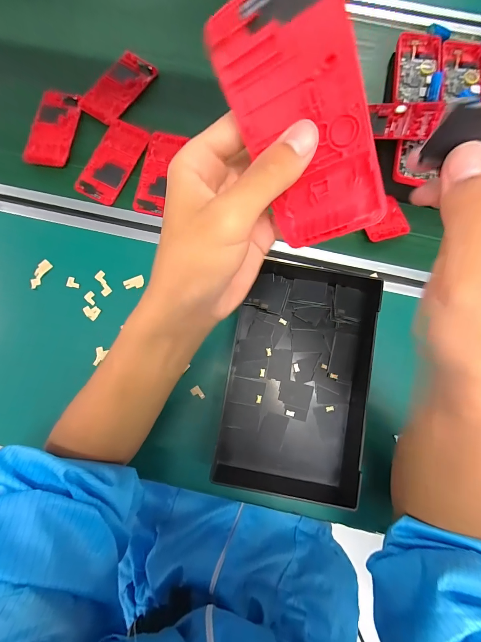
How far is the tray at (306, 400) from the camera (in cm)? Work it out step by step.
Edge pixels: (325, 268), (286, 497)
Real size ≈ 28.8 cm
Size in the image = √((325 - 286)² + (497 - 268)²) = 232 px
Focal length ≈ 290 px
Distance from the camera = focal length · real size / size in the image = 290 · 28.8 / 232 = 36.0 cm
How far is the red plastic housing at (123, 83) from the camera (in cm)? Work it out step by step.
Edge pixels: (143, 59), (91, 116)
Real size ≈ 11.8 cm
Size in the image = √((143 - 91)² + (116 - 59)²) = 77 px
Distance from the camera = focal length · real size / size in the image = 290 · 11.8 / 77 = 44.4 cm
